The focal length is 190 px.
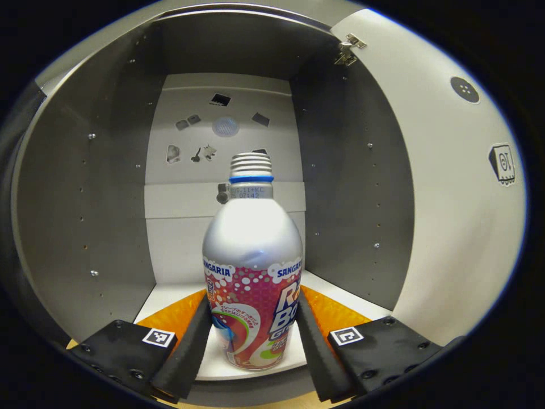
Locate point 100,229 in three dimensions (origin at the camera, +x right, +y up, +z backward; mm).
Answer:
(-192, -33, -132)

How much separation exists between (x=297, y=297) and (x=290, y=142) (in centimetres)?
37.2

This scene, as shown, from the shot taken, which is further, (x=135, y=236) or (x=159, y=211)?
(x=159, y=211)

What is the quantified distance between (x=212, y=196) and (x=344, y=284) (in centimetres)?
31.1

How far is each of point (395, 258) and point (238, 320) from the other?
0.669ft

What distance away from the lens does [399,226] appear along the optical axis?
181 millimetres

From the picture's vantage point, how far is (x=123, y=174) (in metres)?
0.200

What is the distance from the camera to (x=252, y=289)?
0.259 feet

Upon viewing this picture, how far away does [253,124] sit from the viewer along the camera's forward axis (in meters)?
0.375

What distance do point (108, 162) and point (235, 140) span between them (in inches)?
10.39

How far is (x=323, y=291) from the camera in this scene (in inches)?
11.14

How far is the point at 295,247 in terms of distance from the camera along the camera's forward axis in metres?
0.092

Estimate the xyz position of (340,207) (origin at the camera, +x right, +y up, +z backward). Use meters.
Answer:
(0.115, -0.006, -0.288)

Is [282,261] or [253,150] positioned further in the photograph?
[253,150]

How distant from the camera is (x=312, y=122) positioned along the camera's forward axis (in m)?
0.334

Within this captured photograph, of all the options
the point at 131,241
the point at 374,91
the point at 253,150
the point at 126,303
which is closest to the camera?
the point at 126,303

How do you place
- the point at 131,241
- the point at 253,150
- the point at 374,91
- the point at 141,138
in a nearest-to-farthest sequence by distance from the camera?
1. the point at 374,91
2. the point at 131,241
3. the point at 141,138
4. the point at 253,150

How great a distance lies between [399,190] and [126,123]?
1.299 ft

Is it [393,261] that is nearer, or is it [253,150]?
[393,261]

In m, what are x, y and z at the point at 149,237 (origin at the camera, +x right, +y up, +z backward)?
(-0.244, -0.075, -0.298)

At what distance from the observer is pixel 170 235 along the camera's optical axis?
30.9 cm

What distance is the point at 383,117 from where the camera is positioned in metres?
0.180

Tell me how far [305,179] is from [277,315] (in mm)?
330
